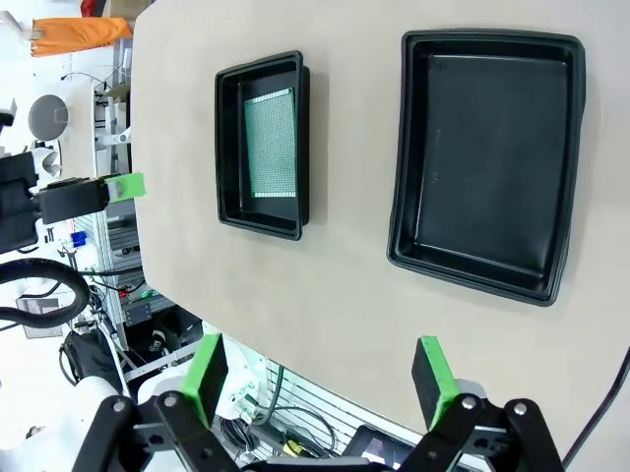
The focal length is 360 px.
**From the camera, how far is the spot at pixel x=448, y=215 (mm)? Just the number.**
273

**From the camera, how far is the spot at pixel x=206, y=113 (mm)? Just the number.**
456

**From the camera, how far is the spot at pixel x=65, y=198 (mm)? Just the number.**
245

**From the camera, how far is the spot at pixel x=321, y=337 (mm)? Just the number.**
403

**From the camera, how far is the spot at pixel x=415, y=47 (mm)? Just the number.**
233

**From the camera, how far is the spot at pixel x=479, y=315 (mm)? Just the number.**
274

